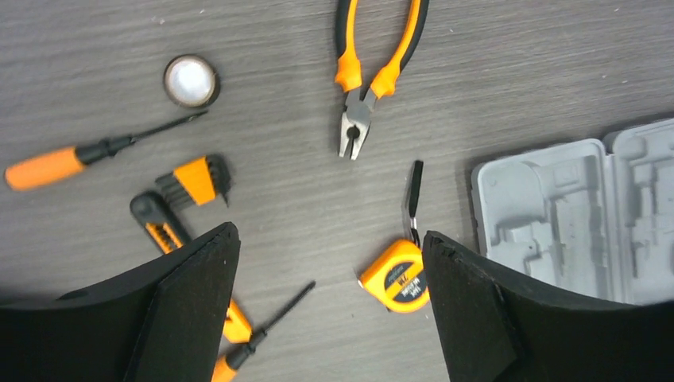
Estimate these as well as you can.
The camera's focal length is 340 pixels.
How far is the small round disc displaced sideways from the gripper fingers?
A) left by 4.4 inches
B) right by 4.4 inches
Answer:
A
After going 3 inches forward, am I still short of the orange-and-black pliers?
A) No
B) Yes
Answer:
B
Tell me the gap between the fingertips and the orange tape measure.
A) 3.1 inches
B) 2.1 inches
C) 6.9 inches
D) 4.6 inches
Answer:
C
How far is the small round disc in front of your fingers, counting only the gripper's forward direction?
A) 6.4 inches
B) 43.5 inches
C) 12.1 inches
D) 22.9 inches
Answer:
A
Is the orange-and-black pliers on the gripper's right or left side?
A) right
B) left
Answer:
A
